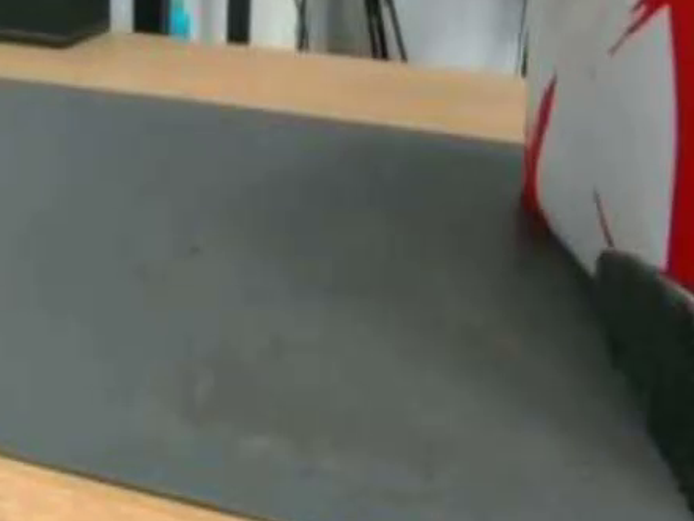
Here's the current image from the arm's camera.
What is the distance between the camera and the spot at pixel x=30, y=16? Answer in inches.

28.8

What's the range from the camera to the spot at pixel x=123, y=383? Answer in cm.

28.7

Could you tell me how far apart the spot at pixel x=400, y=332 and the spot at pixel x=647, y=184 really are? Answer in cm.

11.1

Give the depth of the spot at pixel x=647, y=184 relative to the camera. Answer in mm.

279

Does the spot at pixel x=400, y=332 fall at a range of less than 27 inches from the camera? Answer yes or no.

yes

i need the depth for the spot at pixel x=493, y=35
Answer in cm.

300.4

